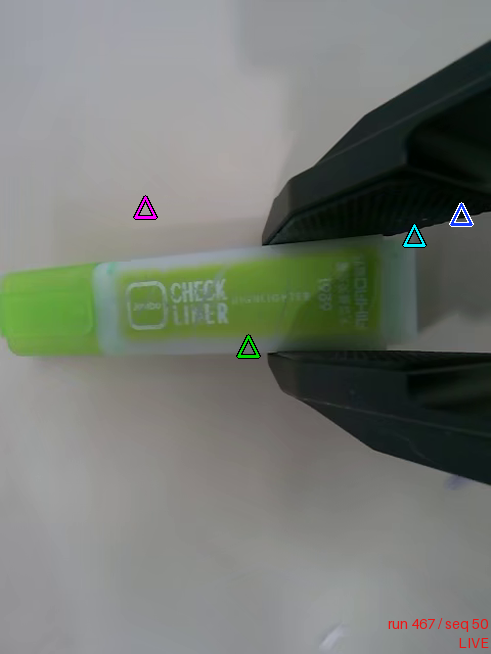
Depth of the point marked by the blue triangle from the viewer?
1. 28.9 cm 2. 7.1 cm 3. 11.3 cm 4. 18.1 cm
2

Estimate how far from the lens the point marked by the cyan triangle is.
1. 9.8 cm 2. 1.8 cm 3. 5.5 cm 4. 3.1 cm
1

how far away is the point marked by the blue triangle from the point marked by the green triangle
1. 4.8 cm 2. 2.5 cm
1

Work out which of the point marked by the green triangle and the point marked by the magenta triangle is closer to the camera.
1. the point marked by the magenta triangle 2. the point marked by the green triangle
2

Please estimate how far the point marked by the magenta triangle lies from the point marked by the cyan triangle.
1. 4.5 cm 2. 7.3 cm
2

